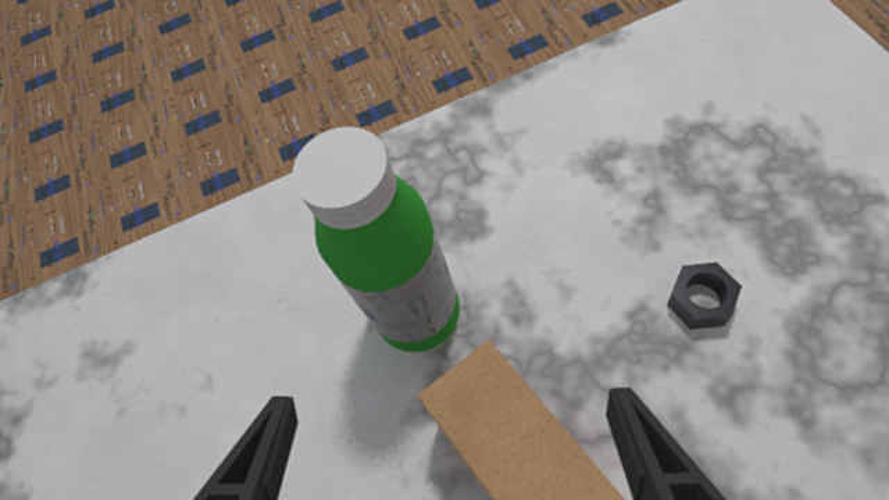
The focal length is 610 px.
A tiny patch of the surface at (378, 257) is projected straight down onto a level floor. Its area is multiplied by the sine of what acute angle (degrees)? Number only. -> 18
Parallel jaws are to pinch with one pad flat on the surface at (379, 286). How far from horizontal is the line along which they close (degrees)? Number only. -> 0
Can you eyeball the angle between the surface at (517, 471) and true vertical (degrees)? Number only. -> 90
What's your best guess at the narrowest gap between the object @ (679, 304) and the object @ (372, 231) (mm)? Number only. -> 95
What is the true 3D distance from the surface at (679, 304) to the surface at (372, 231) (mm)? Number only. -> 146
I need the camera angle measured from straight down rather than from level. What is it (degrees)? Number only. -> 28
